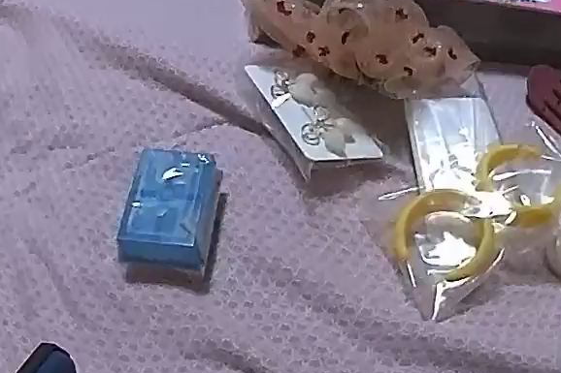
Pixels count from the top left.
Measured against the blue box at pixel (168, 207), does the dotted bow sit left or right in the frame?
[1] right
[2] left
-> 1
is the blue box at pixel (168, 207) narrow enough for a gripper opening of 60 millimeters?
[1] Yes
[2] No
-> 1
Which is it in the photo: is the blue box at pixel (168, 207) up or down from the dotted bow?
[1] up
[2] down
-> 2
